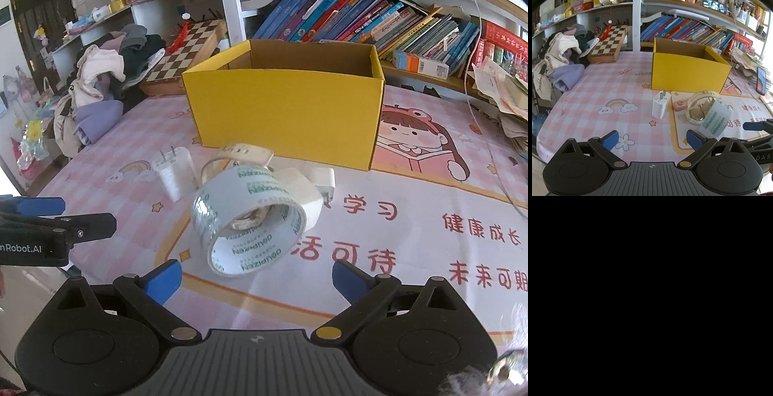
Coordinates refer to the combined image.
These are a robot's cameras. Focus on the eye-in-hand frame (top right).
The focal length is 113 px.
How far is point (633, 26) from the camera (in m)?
0.484
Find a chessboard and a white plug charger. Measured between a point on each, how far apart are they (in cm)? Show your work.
Chessboard: pixel (607, 45), depth ~ 45.6 cm
White plug charger: pixel (661, 105), depth ~ 23.0 cm
Difference in the image plane ~ 36.9 cm
Depth difference = 45.6 - 23.0 = 22.6 cm
Distance = sqrt(difference in the image plane**2 + depth difference**2) = sqrt(36.9**2 + 22.6**2) = 43.3 cm
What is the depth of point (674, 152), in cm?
20.3
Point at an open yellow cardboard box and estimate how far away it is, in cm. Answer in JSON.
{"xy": [688, 74], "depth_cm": 29.3}
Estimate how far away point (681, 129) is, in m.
0.244
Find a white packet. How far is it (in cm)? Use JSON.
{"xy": [715, 120], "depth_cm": 18.0}
